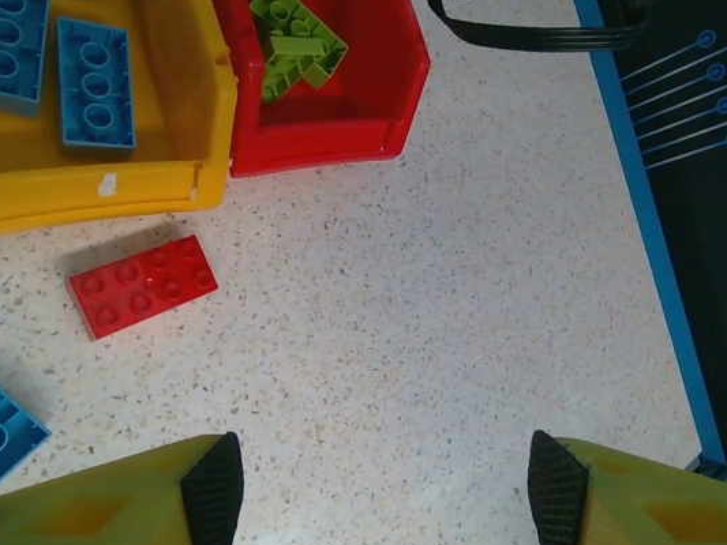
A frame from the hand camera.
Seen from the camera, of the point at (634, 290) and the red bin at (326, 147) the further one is the point at (634, 290).
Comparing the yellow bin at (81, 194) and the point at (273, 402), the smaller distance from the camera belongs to the yellow bin at (81, 194).
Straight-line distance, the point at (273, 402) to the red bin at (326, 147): 153 mm.
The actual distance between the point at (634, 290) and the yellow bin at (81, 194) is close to 515 mm.
